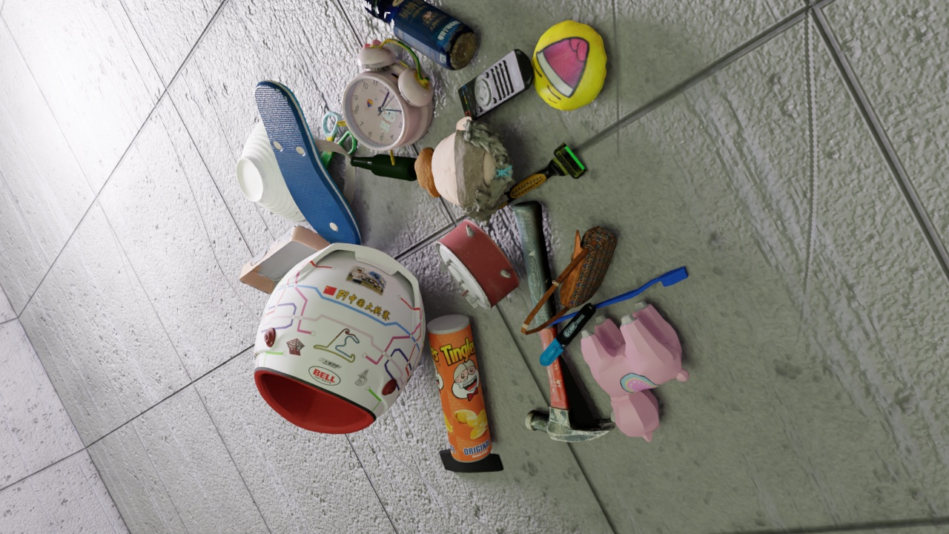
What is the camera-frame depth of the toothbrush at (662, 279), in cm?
79.6
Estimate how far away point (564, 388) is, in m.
0.852
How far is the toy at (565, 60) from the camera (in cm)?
73.9
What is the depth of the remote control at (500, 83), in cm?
80.2
